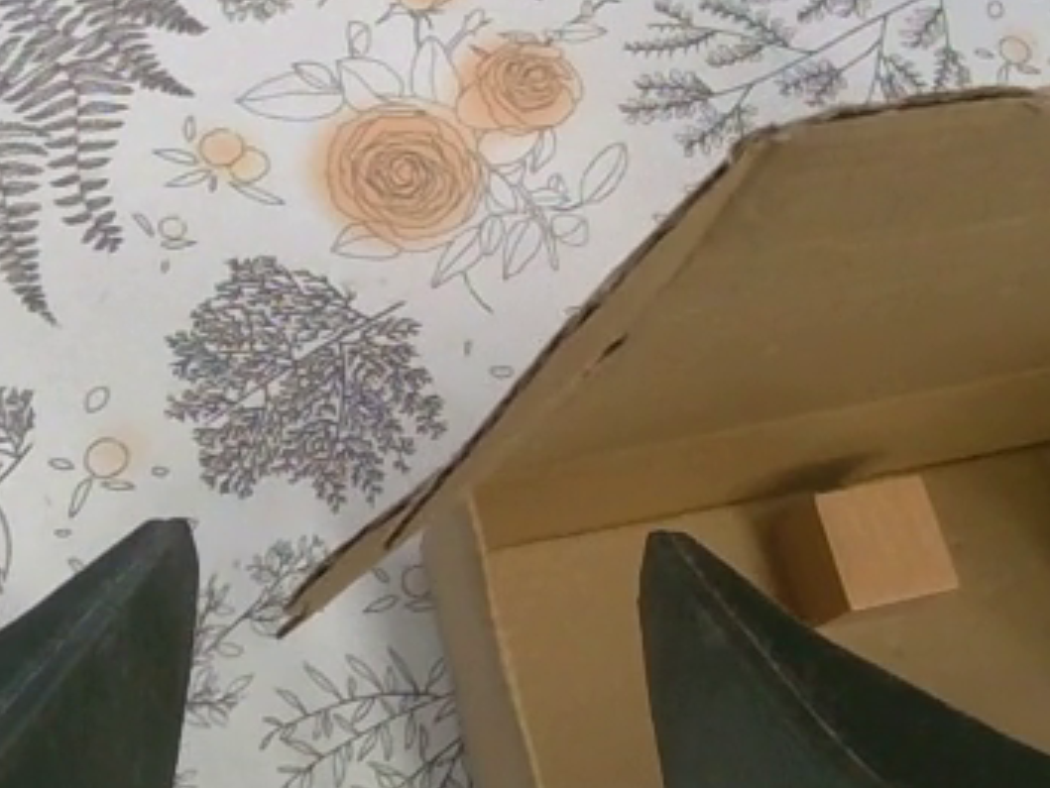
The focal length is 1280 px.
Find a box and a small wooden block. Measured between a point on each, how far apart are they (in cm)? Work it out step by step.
Box: at (986, 289), depth ≈ 16.5 cm
Small wooden block: at (861, 542), depth ≈ 26.5 cm
Gap in the image plane ≈ 4.7 cm
Depth gap = 26.5 - 16.5 = 10.0 cm
Total distance = √(gap in the image plane² + depth gap²) = √(4.7² + 10.0²) = 11.0 cm
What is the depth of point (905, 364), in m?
0.197
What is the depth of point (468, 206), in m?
0.310
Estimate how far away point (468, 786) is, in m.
0.261
